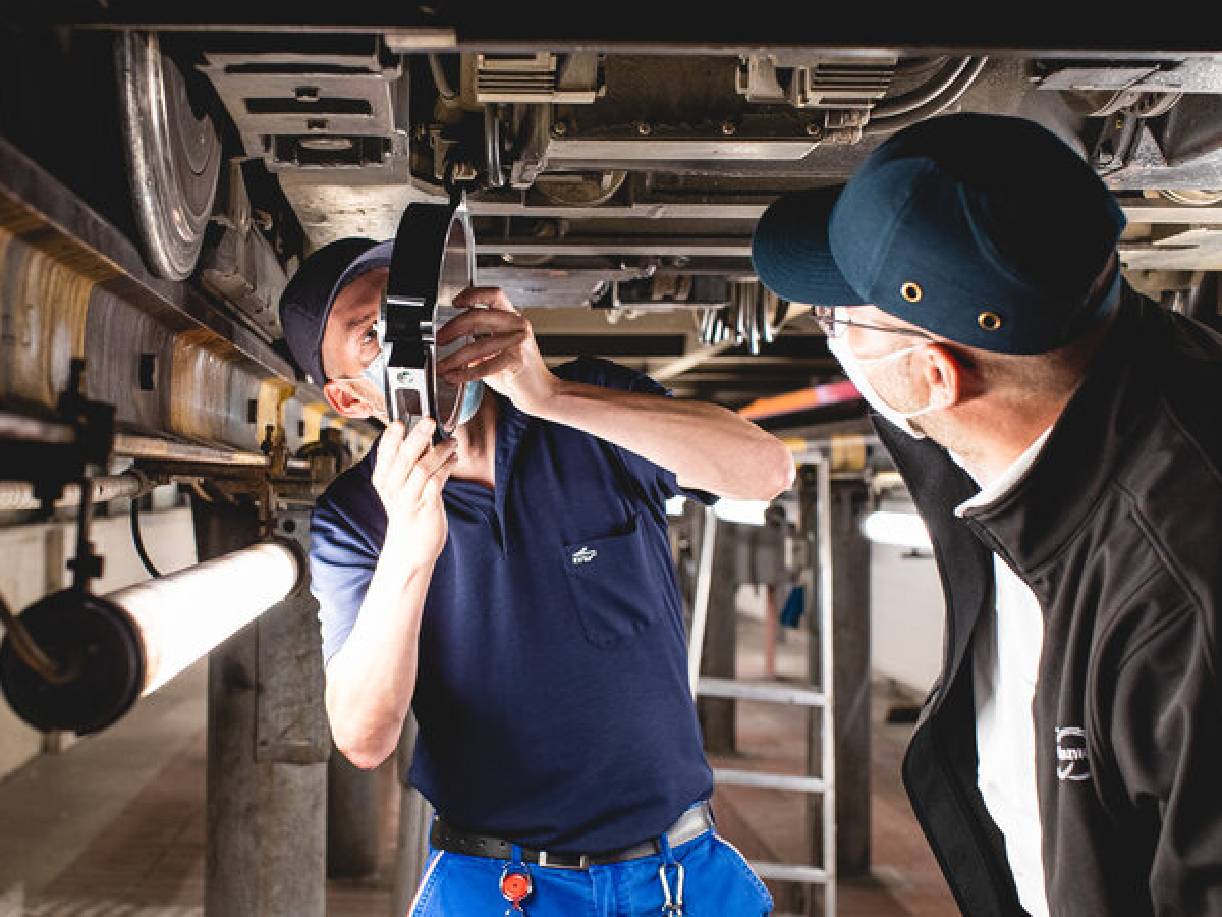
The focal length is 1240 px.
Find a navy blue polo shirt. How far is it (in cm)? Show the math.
Location: (542, 636)
Endpoints: (497, 400), (595, 848)
Apparent span = sqrt((595 - 497)^2 + (848 - 400)^2) = 459 px
Real span ≈ 42.7 cm
Distance from the camera = focal length * real span / apparent span = 1240 * 42.7 / 459 = 115.4 cm
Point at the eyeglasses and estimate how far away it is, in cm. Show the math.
Location: (840, 322)
Endpoints: (813, 318), (933, 337)
Apparent span = sqrt((933 - 813)^2 + (337 - 318)^2) = 121 px
Real span ≈ 9.9 cm
Distance from the camera = focal length * real span / apparent span = 1240 * 9.9 / 121 = 101.5 cm
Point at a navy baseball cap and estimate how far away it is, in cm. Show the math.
Location: (956, 237)
Endpoints: (756, 233), (1115, 237)
Apparent span = sqrt((1115 - 756)^2 + (237 - 233)^2) = 359 px
Real span ≈ 24.0 cm
Distance from the camera = focal length * real span / apparent span = 1240 * 24.0 / 359 = 82.9 cm
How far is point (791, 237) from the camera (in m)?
1.023
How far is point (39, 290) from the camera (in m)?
0.915
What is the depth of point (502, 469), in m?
1.190
